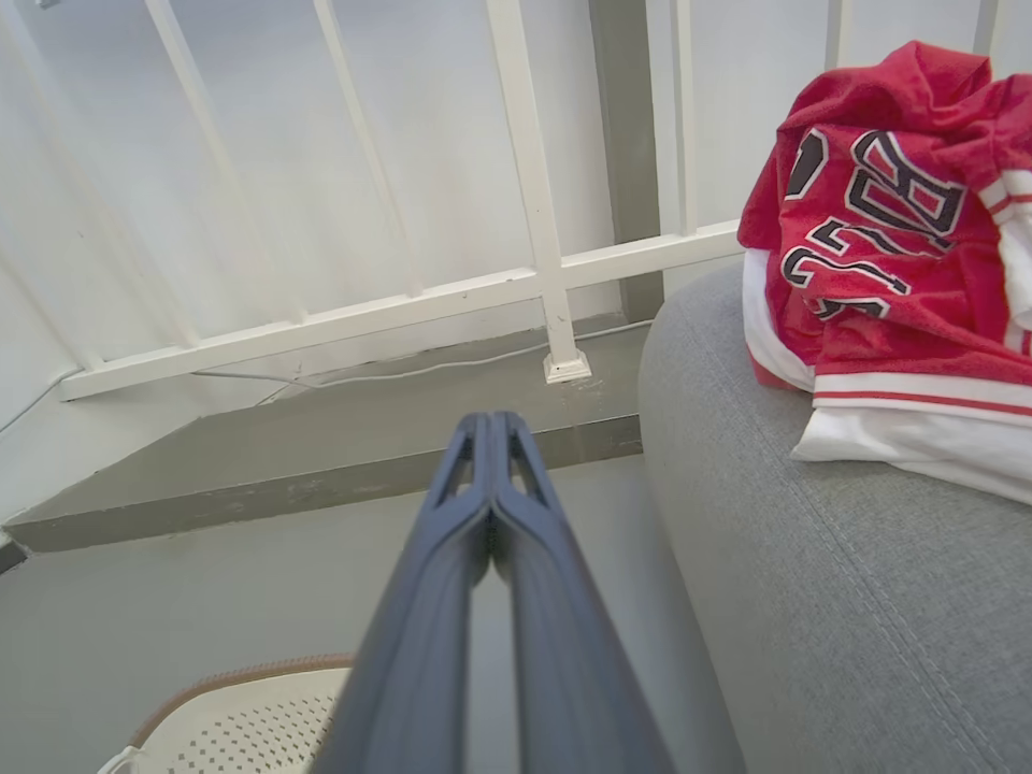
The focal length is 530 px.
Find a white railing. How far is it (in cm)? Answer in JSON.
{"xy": [498, 286], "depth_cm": 79.9}
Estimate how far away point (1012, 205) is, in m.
0.21
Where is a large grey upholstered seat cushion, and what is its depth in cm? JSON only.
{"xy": [928, 619], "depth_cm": 20.6}
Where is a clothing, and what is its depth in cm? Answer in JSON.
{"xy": [951, 283], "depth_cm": 23.6}
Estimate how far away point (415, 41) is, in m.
0.84
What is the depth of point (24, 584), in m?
0.88
